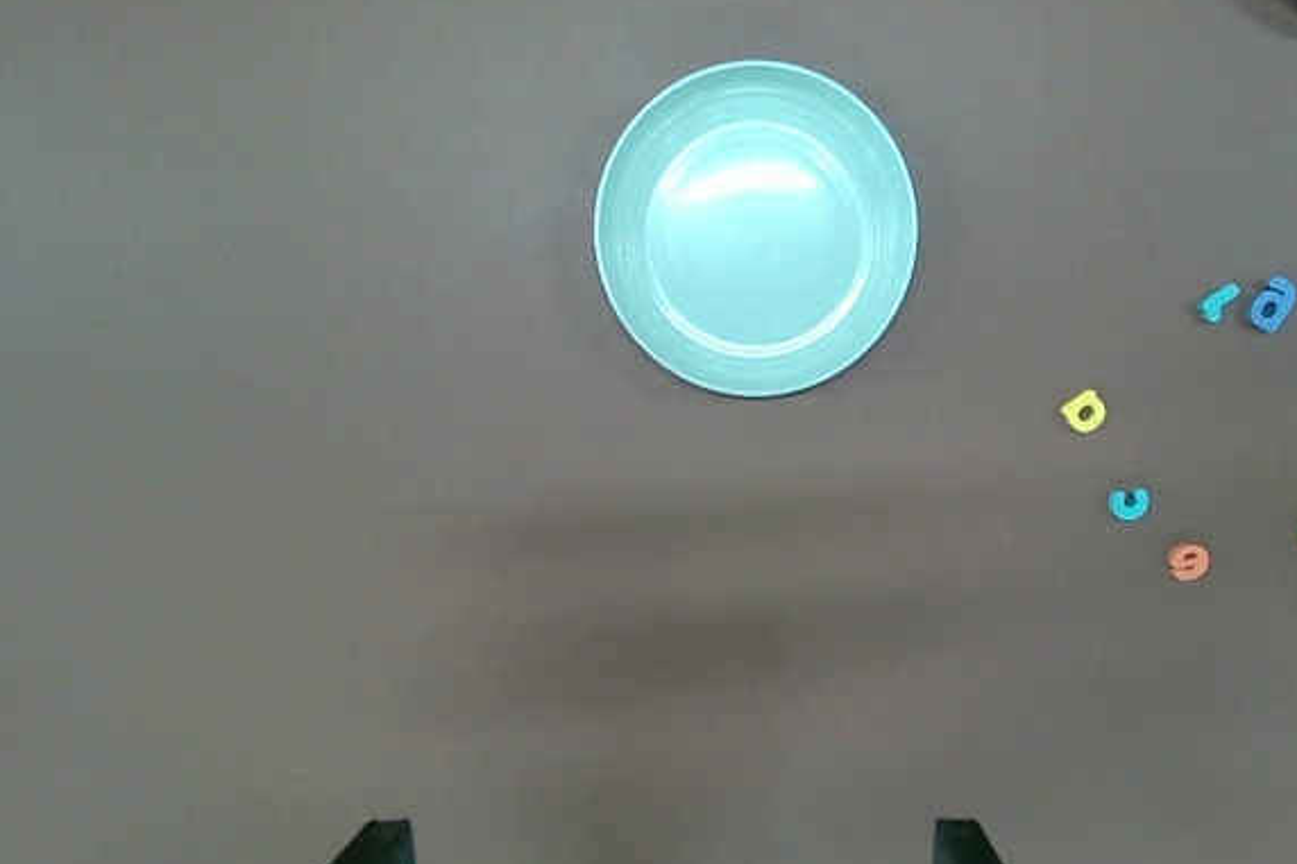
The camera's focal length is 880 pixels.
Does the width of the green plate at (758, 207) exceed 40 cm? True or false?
False.

